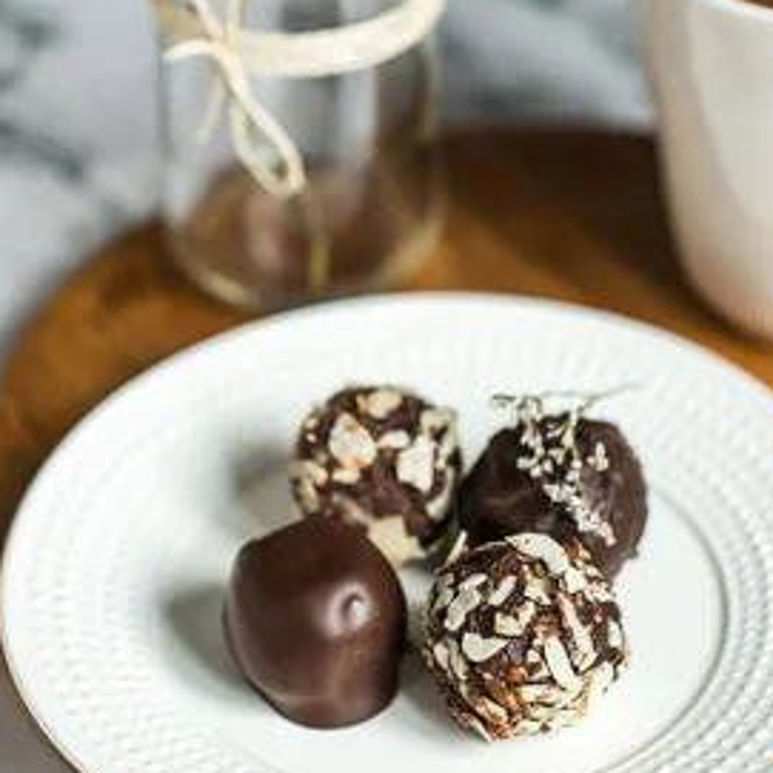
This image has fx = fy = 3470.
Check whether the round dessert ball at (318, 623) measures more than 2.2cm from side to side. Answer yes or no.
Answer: yes
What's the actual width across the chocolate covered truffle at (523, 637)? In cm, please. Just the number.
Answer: 3.6
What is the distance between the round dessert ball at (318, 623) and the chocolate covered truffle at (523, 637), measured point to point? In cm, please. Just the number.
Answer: 3.7
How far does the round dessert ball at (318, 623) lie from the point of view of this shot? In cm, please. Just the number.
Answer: 61.7
